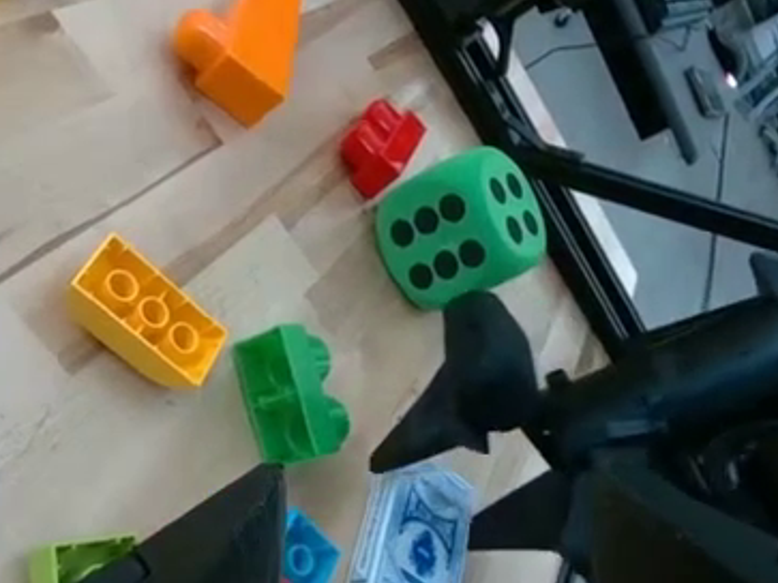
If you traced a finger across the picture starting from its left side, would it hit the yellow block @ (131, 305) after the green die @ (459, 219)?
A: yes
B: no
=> B
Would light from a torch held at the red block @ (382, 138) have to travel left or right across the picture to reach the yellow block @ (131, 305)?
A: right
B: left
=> B
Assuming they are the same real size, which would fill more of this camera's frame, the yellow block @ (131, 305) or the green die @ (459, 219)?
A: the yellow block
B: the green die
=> A
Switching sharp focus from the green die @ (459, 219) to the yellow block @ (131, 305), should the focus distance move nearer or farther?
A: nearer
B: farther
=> A
